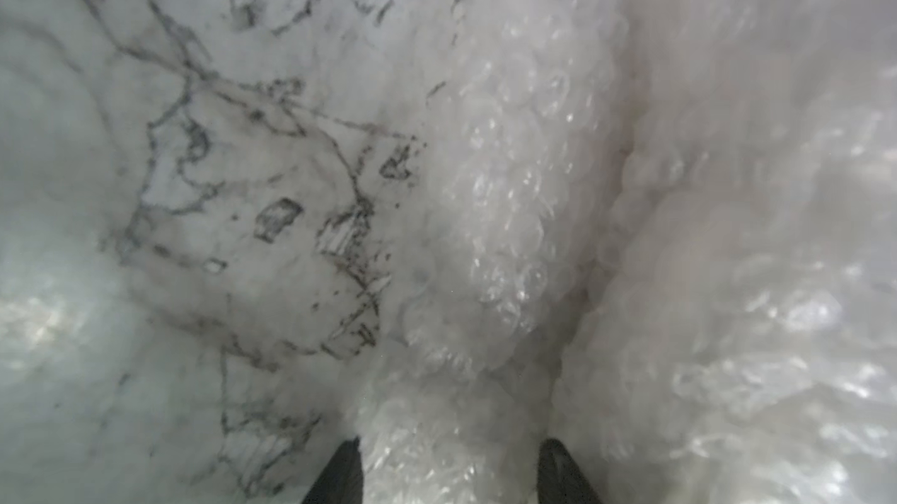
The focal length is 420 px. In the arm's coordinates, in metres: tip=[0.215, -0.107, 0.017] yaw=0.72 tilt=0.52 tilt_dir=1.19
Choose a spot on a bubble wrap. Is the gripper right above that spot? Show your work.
Bubble wrap: at (526, 114)
Where the gripper would land: (420, 436)
Offset right in the picture ≈ 0.027 m
Offset up in the picture ≈ 0.071 m
Picture right, in the arm's axes = (cos(yaw), sin(yaw)) = (cos(0.72), sin(0.72)) = (0.752, 0.659)
Picture up, in the arm's axes = (-sin(yaw), cos(yaw)) = (-0.659, 0.752)
Move = offset right * picture right + offset up * picture up = 0.027 * (0.752, 0.659) + 0.071 * (-0.659, 0.752) = (-0.026, 0.071) m
New position = tip + move = (0.215, -0.107) + (-0.026, 0.071) = (0.189, -0.036) m
Length of the move = sqrt((-0.026)^2 + 0.071^2) = 0.076 m
Lined up (within 0.02 m)? 0.076 >= 0.02, so no
